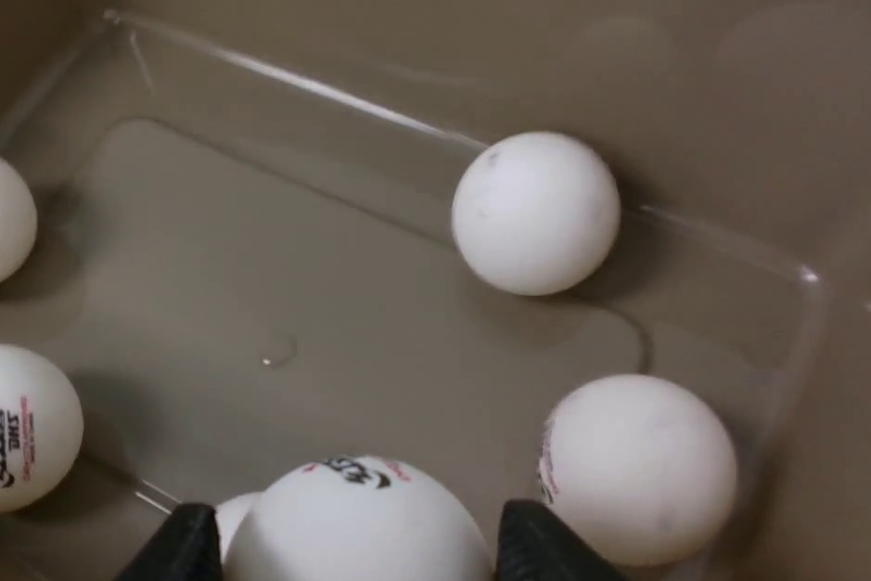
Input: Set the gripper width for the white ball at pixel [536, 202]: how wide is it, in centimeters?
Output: Approximately 4.0 cm.
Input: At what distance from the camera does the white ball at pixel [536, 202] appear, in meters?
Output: Roughly 0.200 m.
